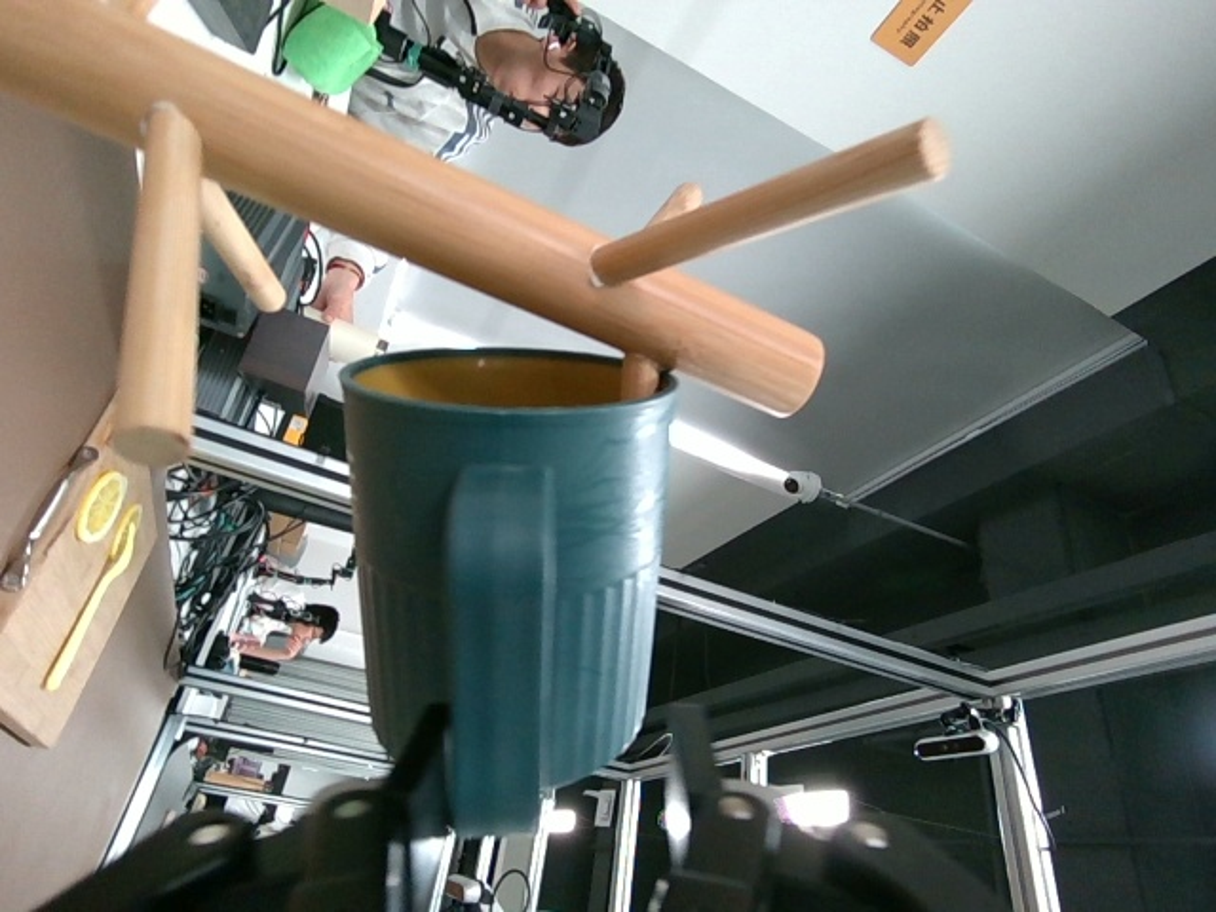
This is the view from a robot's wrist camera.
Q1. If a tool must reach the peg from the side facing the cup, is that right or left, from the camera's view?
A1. left

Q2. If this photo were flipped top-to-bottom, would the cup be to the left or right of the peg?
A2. left

